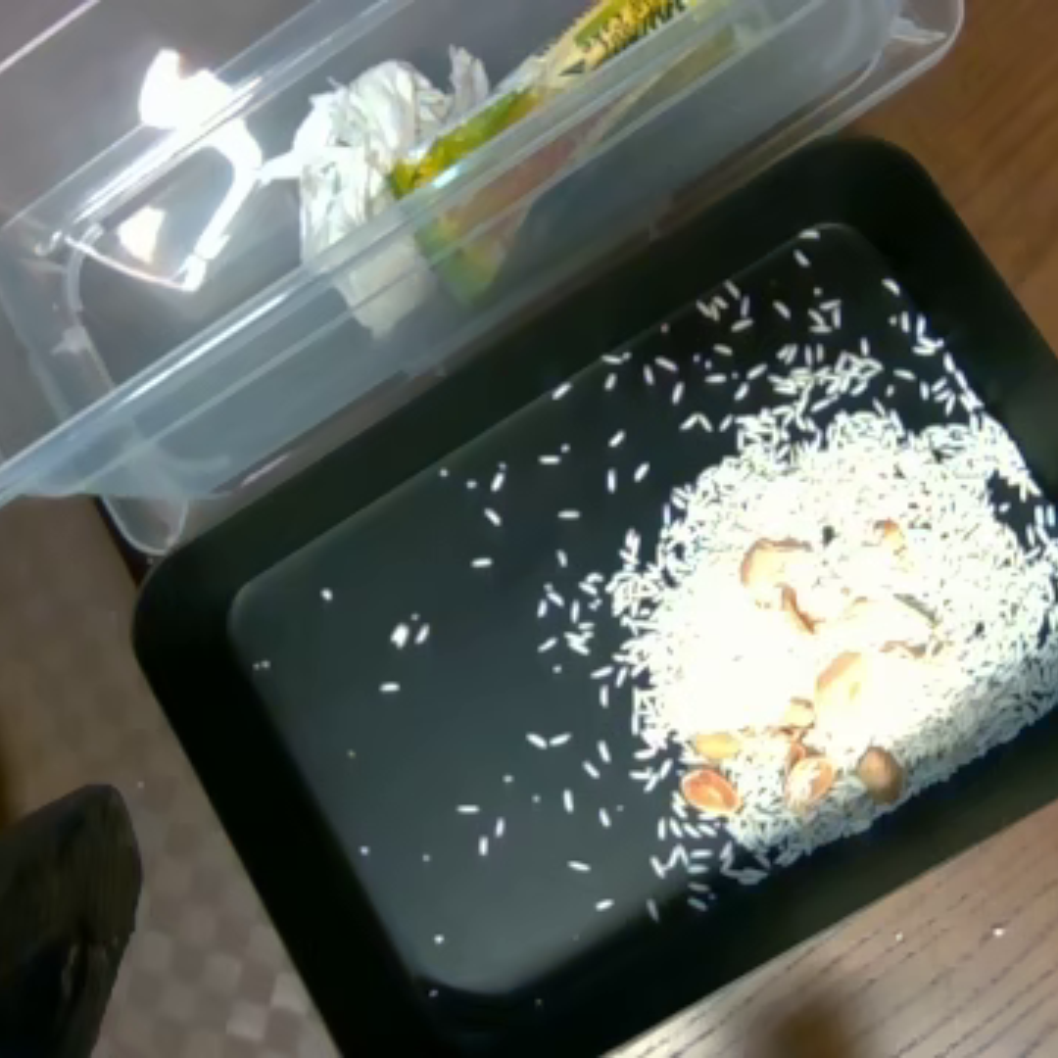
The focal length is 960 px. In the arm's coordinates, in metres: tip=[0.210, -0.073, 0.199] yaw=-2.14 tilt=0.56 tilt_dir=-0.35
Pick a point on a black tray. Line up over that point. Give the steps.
Black tray: pixel (339, 765)
Spot straight below the gripper: (685, 712)
Offset right in the image ≈ -0.113 m
Offset up in the image ≈ -0.020 m
Image right, in the arm's axes = (cos(yaw), sin(yaw)) = (cos(-2.14), sin(-2.14)) = (-0.539, -0.842)
Image up, in the arm's axes = (-sin(yaw), cos(yaw)) = (0.842, -0.539)
Move = offset right × image right + offset up × image up = -0.113 × (-0.539, -0.842) + (-0.020) × (0.842, -0.539) = (0.044, 0.106) m
Goal = tip + move = (0.210, -0.073) + (0.044, 0.106) = (0.254, 0.033) m
Distance to move = √(0.044² + 0.106²) = 0.115 m
Lined up already (within 0.02 m)? 0.115 ≥ 0.02, so no
